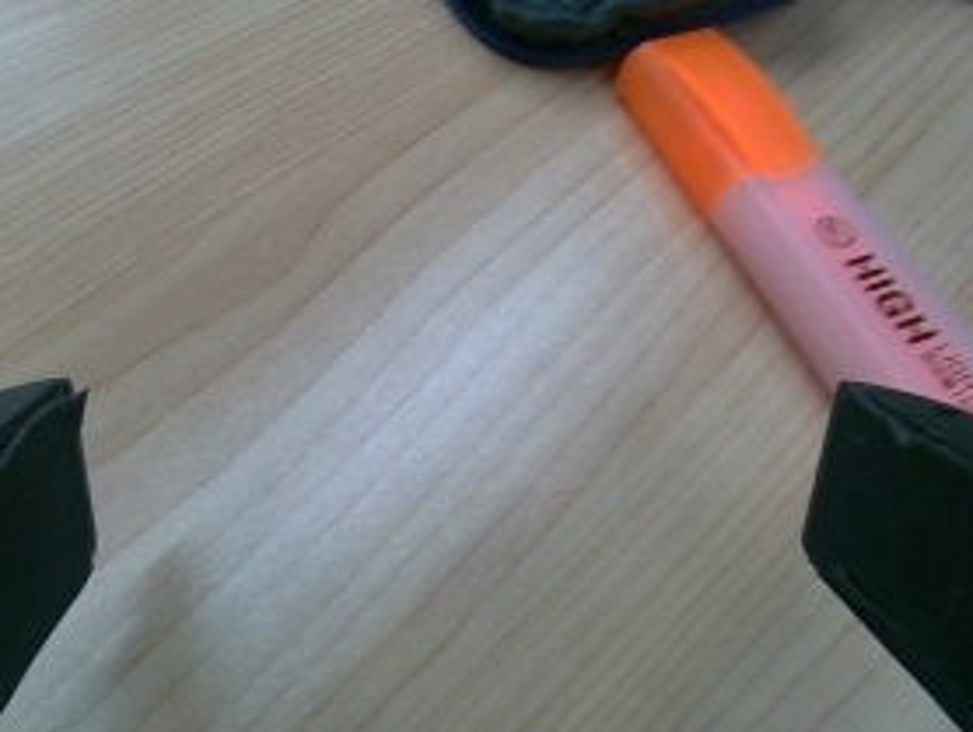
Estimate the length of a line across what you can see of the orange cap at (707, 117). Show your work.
True size ≈ 2.5 cm
Opposite edges: (658, 153), (764, 77)
Size in the image = √((764 − 658)² + (153 − 77)²) = 130 px
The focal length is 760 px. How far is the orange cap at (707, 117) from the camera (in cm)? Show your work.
Distance from the camera = focal length × true size / size in the image = 760 × 2.5 / 130 = 14.6 cm
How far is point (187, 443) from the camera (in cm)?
12.7
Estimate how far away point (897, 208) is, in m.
0.16
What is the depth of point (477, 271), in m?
0.14
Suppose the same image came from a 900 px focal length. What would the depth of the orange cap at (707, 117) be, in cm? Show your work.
Distance from the camera = focal length × true size / size in the image = 900 × 2.5 / 130 = 17.3 cm
